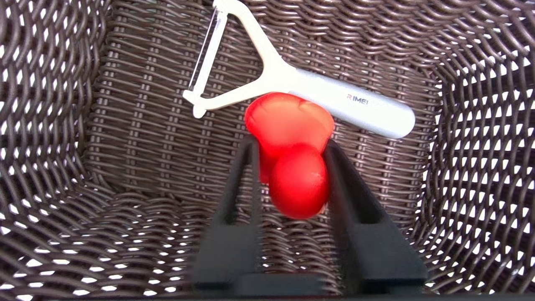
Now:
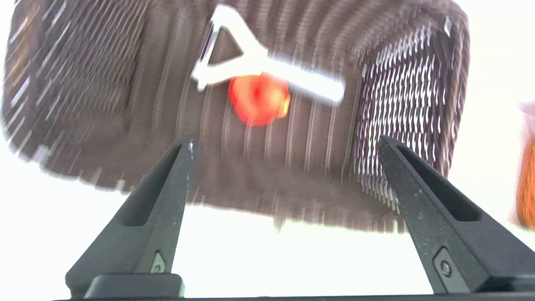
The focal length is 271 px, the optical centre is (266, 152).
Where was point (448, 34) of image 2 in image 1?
out of view
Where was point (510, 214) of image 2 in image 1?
out of view
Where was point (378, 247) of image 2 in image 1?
out of view
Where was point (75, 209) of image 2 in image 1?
out of view
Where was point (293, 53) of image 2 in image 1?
[335, 67]
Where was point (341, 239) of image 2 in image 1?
out of view
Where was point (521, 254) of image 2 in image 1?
on the gripper
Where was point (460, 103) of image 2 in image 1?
out of view
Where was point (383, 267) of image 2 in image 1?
out of view
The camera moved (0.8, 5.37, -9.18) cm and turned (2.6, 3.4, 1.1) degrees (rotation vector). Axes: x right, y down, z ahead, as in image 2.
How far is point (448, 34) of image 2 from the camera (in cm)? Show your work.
Same point in image 1: out of view, so can't triangulate
Estimated depth ≈ 23.0 cm
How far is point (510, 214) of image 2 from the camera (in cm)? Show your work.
Same point in image 1: out of view, so can't triangulate
Estimated depth ≈ 36.2 cm
